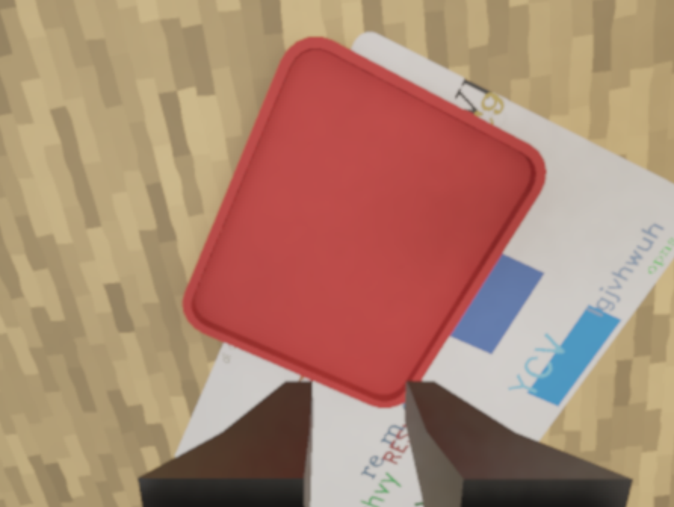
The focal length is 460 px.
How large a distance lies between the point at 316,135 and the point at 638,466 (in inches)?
15.51

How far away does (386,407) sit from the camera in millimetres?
373

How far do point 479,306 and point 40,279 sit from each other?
1.127ft

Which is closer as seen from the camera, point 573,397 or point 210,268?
point 210,268

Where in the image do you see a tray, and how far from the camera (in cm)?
(357, 224), 33.9 cm

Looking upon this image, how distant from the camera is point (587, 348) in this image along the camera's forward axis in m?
0.37

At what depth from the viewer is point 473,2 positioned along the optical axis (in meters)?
0.30

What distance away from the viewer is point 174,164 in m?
0.33

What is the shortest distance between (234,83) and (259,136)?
0.04 m

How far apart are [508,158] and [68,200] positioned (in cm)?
31.8

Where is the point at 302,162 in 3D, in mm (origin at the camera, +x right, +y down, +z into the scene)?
(-24, -64, 325)

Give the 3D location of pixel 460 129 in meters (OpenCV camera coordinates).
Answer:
(0.083, -0.084, 0.320)

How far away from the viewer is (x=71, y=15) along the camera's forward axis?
30.1 centimetres

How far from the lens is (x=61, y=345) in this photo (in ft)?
1.21

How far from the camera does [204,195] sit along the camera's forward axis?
0.34 metres

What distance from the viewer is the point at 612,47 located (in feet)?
1.02
